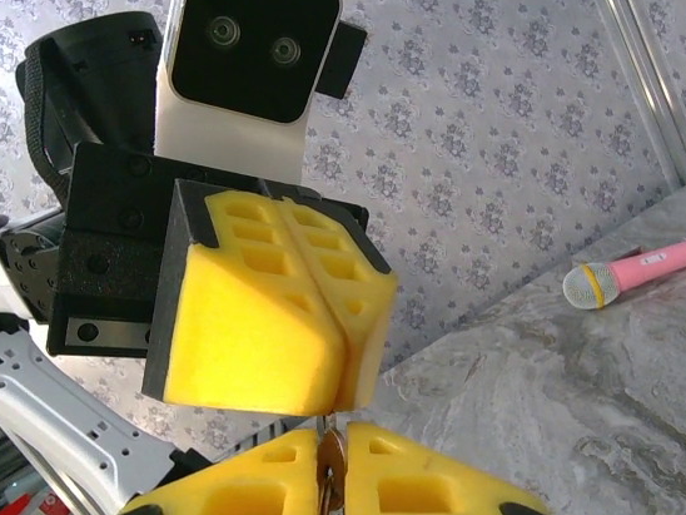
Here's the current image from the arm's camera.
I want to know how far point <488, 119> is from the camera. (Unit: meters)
~0.719 metres.
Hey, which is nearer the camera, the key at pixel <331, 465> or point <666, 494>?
The key at pixel <331, 465>.
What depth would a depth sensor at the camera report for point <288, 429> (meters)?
~0.699 metres.
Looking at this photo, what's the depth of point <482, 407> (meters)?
~0.512 metres.
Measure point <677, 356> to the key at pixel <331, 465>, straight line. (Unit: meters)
~0.466 metres.
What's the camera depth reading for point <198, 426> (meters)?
~0.713 metres.
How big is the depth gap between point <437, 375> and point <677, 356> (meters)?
~0.177 metres.
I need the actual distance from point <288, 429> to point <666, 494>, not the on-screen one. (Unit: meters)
~0.481 metres.
